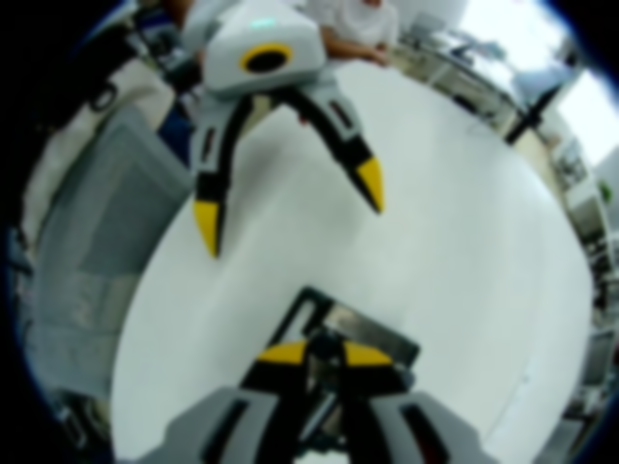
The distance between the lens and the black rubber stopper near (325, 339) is 0.12 meters.
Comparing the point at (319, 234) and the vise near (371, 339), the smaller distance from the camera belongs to the vise near (371, 339).
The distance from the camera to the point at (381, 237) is 0.22 meters.
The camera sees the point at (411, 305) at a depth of 0.19 meters.
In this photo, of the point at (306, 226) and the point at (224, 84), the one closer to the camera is the point at (224, 84).
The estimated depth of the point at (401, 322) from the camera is 0.19 meters.
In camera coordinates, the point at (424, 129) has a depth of 0.28 meters.
